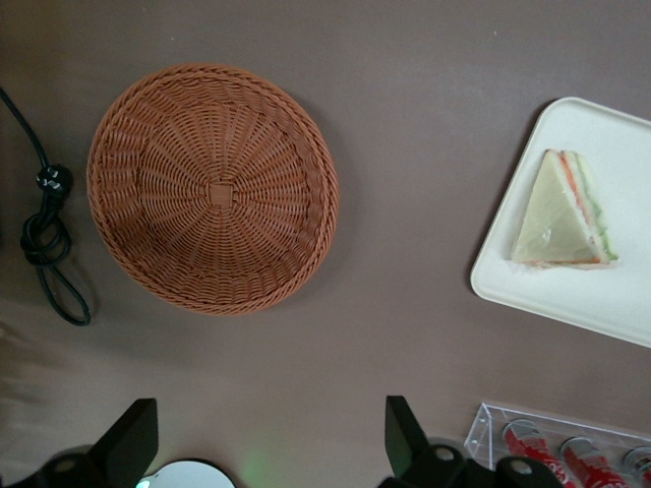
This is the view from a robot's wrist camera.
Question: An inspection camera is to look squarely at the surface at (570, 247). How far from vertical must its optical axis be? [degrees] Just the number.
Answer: 79

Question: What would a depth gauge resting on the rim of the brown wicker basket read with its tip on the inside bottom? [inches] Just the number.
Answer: 1.7

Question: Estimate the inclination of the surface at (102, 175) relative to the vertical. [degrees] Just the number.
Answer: 33

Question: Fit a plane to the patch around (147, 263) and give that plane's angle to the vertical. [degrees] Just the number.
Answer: 32

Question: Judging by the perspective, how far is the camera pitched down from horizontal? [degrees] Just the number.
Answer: 73

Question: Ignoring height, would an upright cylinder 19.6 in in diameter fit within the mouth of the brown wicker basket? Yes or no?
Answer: no

